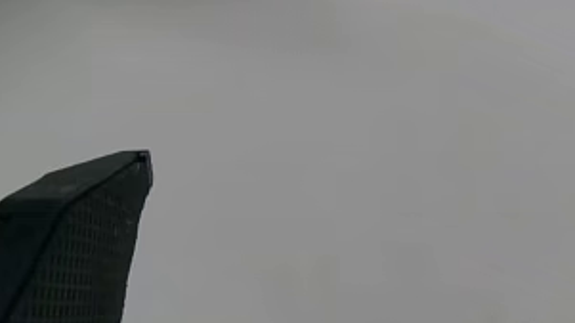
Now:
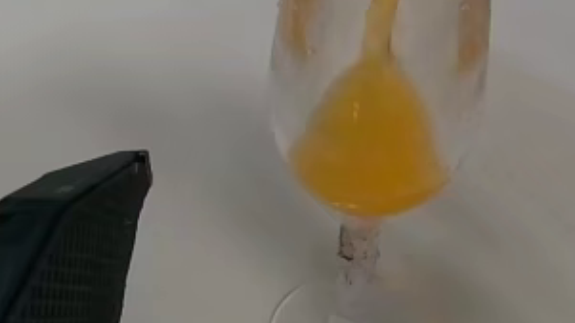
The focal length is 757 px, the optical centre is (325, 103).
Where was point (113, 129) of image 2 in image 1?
out of view
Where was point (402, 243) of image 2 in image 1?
out of view
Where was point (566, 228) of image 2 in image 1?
out of view
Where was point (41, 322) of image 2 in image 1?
on the gripper
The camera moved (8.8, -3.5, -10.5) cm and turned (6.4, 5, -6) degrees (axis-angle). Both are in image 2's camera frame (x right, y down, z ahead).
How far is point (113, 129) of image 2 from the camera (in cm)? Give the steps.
In image 1: out of view, so can't triangulate
Depth by eye ~ 40.8 cm
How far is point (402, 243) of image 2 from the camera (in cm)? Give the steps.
In image 1: out of view, so can't triangulate
Depth by eye ~ 35.3 cm
